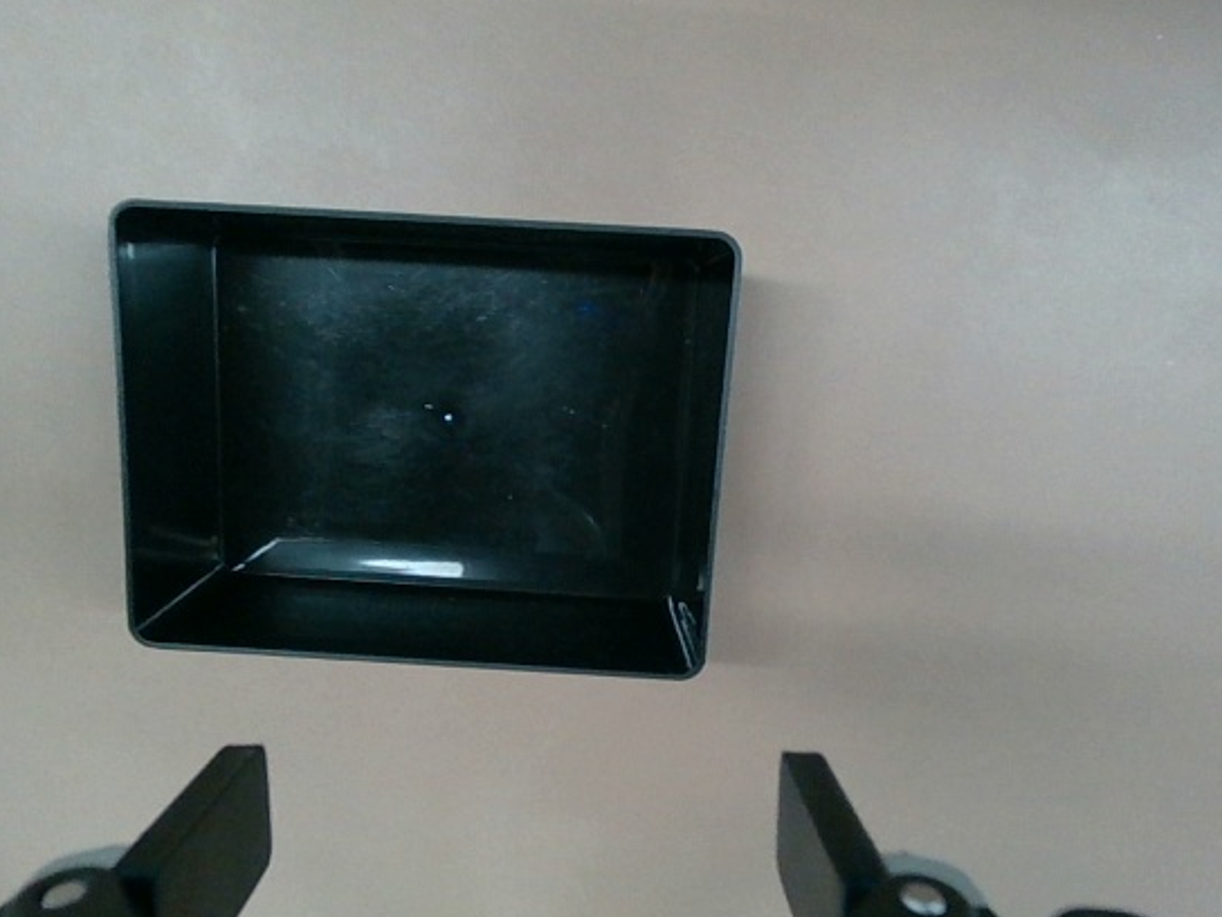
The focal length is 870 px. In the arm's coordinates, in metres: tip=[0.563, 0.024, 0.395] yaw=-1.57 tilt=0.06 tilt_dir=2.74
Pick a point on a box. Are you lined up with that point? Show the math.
Box: pixel (416, 437)
Going straight down, the gripper lands at: (580, 448)
Offset right in the image ≈ -0.104 m
Offset up in the image ≈ 0.008 m
Image right, in the arm's axes = (cos(yaw), sin(yaw)) = (cos(-1.57), sin(-1.57)) = (0.001, -1.000)
Image up, in the arm's axes = (-sin(yaw), cos(yaw)) = (1.000, 0.001)
Move = offset right × image right + offset up × image up = -0.104 × (0.001, -1.000) + 0.008 × (1.000, 0.001) = (0.008, 0.104) m
New position = tip + move = (0.563, 0.024) + (0.008, 0.104) = (0.571, 0.128) m
Distance to move = √(0.008² + 0.104²) = 0.104 m
Lined up (within 0.02 m)? 0.104 ≥ 0.02, so no
